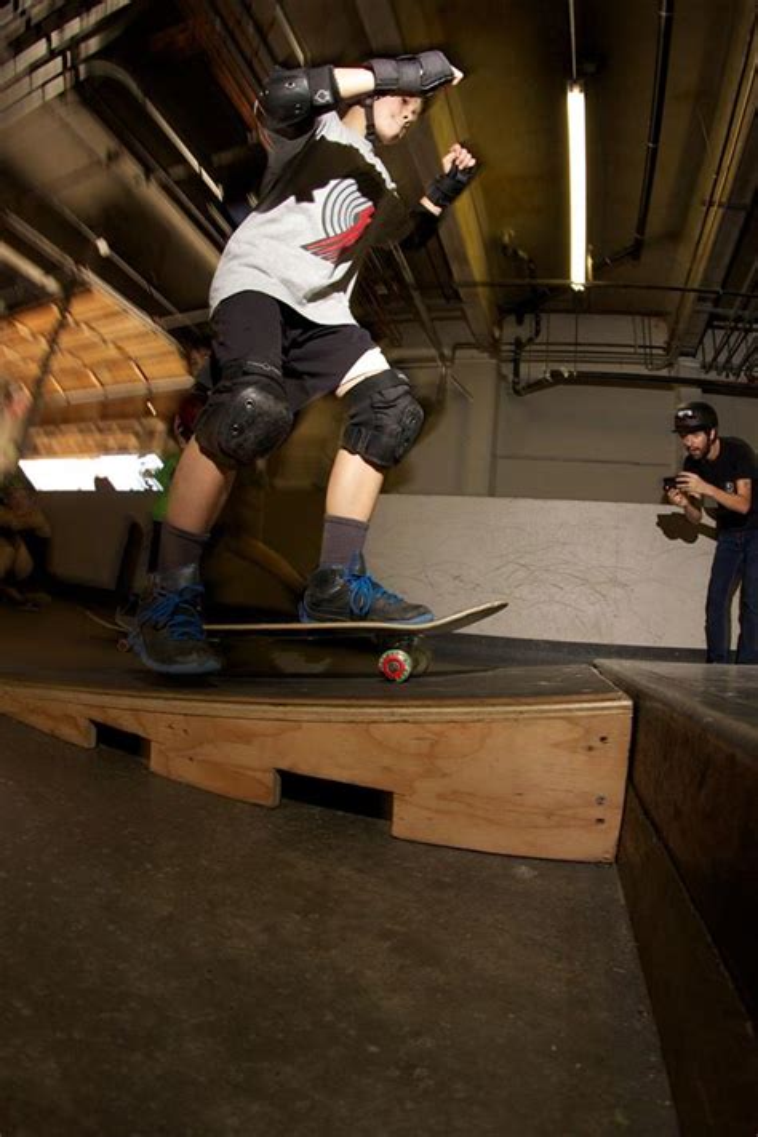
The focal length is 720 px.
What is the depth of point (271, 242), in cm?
143.3
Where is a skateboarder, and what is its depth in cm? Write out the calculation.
Position in the image: (306, 339)
Edge pixels: (210, 670), (373, 61)
Size in pixels = √((373 − 210)² + (670 − 61)²) = 630 px
Physical size ≈ 127.3 cm
Depth = focal length × physical size ÷ size in pixels = 720 × 127.3 ÷ 630 = 145.5 cm
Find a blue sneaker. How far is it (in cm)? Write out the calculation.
Position in the image: (355, 598)
Edge pixels: (306, 590), (432, 613)
Size in pixels = √((432 − 306)² + (613 − 590)²) = 128 px
Physical size ≈ 25.6 cm
Depth = focal length × physical size ÷ size in pixels = 720 × 25.6 ÷ 128 = 144.0 cm
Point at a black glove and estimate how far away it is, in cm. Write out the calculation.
Position in the image: (411, 74)
Edge pixels: (375, 77), (451, 71)
Size in pixels = √((451 − 375)² + (77 − 71)²) = 76 px
Physical size ≈ 15.2 cm
Depth = focal length × physical size ÷ size in pixels = 720 × 15.2 ÷ 76 = 144.0 cm
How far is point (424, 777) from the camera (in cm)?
96.2
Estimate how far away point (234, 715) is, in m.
1.07
